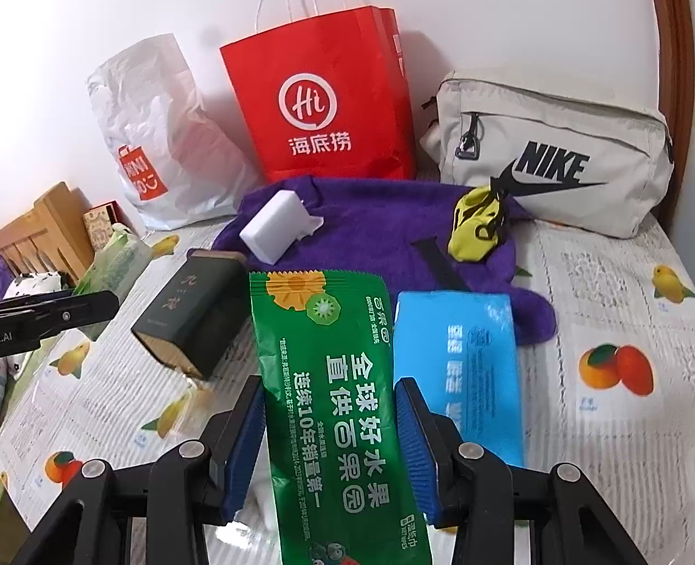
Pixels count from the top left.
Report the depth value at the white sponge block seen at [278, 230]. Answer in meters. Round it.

0.39 m

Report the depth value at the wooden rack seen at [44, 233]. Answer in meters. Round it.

0.79 m

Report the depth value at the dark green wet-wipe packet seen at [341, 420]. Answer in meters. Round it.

0.11 m

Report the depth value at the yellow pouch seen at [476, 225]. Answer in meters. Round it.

0.32 m

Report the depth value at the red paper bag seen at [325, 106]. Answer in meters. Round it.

0.41 m

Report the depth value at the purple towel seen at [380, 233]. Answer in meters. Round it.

0.41 m

